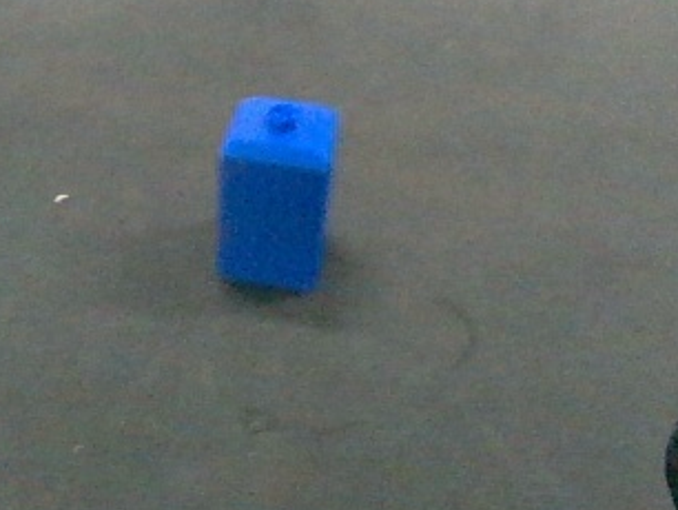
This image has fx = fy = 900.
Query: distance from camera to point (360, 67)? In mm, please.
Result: About 576 millimeters.
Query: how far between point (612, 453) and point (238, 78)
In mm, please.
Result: About 312 millimeters.
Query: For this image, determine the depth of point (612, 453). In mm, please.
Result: About 355 millimeters.
